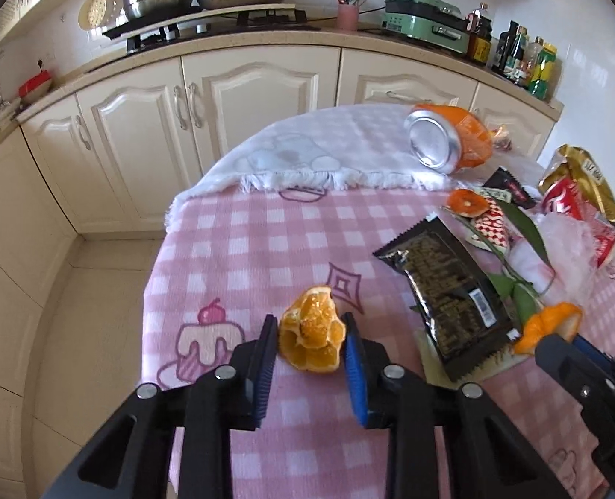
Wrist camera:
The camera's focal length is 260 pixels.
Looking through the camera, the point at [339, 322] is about 4.4 inches away.
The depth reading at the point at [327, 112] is 11.5 inches.
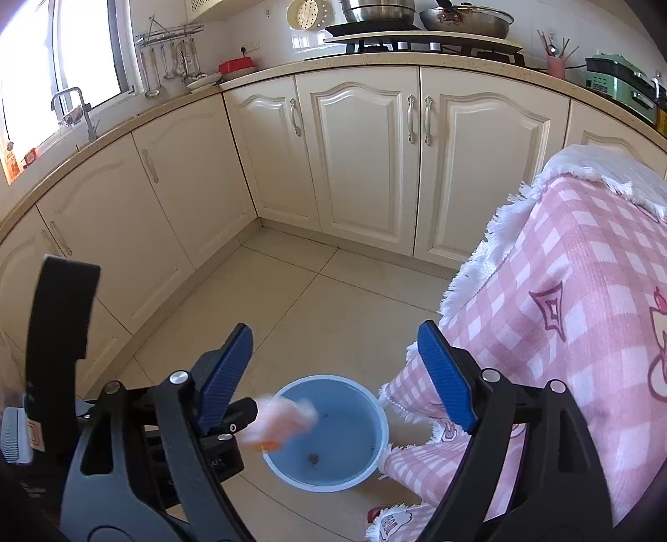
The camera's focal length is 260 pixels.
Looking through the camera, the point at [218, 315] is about 37.1 inches away.
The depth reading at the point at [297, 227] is 47.6 inches.
